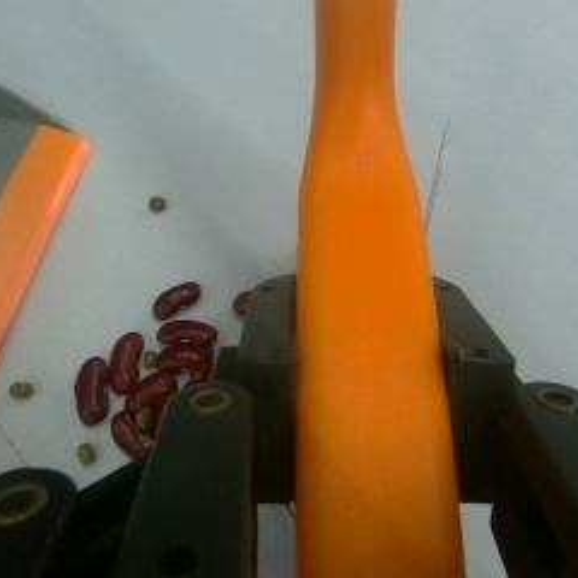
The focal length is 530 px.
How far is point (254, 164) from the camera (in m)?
0.176
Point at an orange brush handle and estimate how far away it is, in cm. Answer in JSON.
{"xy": [374, 466], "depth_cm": 7.2}
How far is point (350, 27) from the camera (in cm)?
10.4
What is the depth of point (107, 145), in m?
0.175
